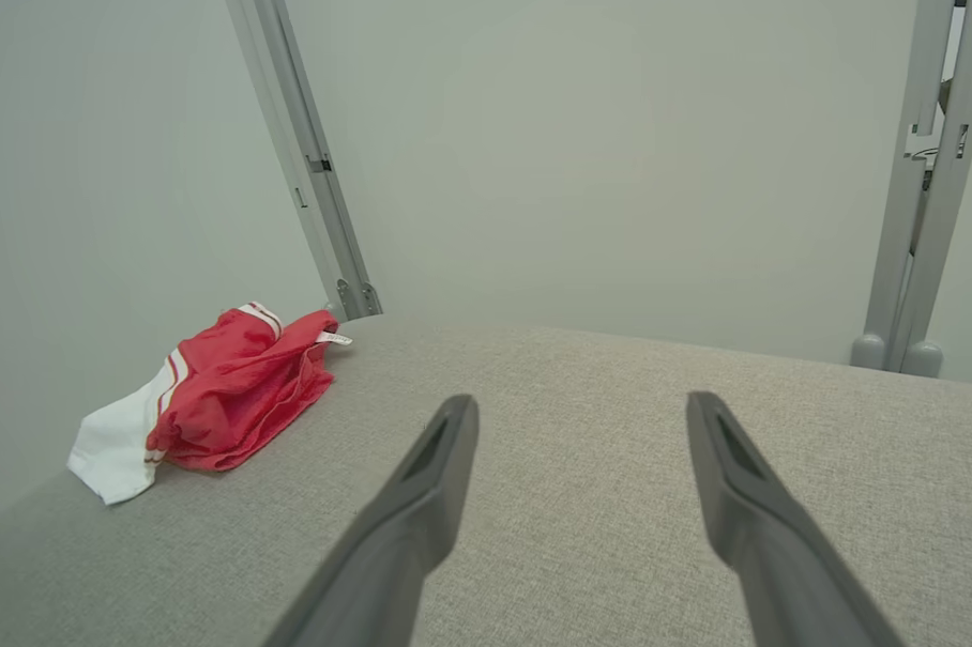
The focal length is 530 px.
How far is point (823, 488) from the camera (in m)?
0.291
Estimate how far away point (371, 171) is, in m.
1.009
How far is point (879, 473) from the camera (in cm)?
29.7
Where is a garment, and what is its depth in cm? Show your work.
Position in the image: (241, 378)
Edges: (96, 492), (326, 312)
Apparent size = √((326 - 96)² + (492 - 312)²) = 292 px
True size ≈ 24.6 cm
Depth = focal length · true size / apparent size = 530 · 24.6 / 292 = 44.7 cm
